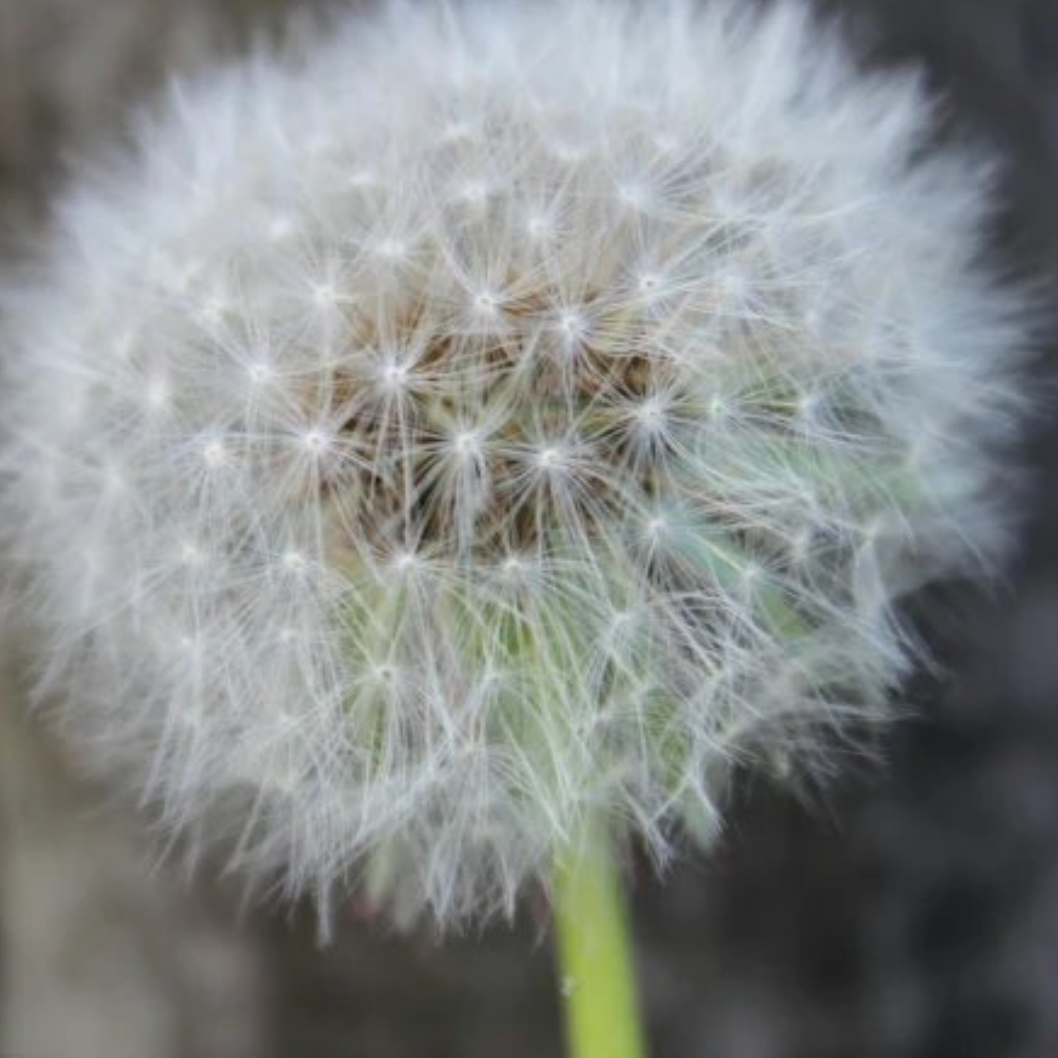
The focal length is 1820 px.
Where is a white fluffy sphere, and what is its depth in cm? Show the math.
Position in the image: (496, 425)
Edges: (44, 622), (983, 207)
Span in the image = √((983 - 44)² + (622 - 207)²) = 1027 px
Actual span ≈ 4.6 cm
Distance = focal length × actual span / span in the image = 1820 × 4.6 / 1027 = 8.2 cm
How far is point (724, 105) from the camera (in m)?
0.087
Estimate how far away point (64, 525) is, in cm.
8.7
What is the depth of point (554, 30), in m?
0.091
